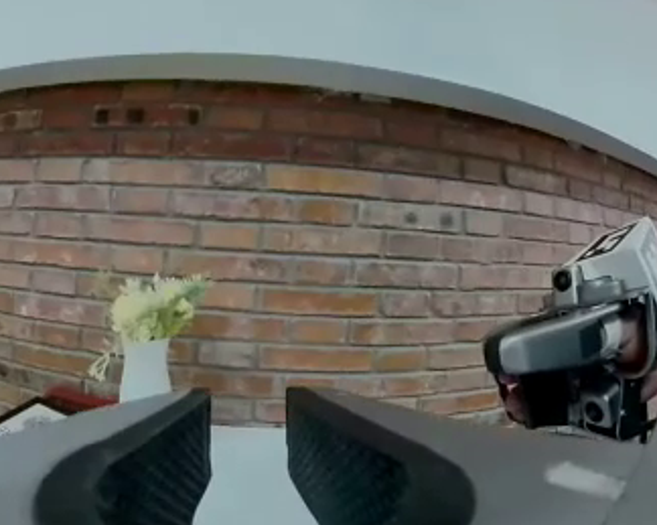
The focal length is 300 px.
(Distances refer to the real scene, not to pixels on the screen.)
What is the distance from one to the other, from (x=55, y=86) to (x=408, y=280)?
866 millimetres

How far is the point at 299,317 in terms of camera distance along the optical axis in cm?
59.6

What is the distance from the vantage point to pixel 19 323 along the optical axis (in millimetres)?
441

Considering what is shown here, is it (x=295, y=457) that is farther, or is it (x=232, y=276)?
(x=232, y=276)

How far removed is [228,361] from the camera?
1.859 ft

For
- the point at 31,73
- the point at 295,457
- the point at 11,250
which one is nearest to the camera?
the point at 295,457

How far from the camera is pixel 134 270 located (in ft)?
1.661

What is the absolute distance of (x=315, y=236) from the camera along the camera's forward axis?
0.591 m

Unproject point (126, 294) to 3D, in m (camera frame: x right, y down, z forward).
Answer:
(-0.274, 0.049, 0.360)

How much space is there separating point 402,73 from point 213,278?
493 millimetres

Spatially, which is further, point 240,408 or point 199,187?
point 240,408

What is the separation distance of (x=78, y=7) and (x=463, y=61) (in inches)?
27.18

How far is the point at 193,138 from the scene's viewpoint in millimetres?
516

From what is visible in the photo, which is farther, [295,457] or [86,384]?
[86,384]

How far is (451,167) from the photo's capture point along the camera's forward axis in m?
0.656

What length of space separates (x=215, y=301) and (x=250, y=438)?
285 mm

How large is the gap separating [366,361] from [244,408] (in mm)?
267

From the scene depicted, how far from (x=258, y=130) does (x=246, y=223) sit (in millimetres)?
184

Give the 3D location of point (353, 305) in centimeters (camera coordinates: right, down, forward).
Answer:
(5.1, 8.4, 62.1)

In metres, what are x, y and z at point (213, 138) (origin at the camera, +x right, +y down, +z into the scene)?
(-0.210, -0.239, 0.526)

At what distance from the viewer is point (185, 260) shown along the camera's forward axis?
1.742ft

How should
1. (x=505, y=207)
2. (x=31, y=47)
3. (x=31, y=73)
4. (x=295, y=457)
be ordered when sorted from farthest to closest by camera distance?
1. (x=505, y=207)
2. (x=31, y=73)
3. (x=31, y=47)
4. (x=295, y=457)

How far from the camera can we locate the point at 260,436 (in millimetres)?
563
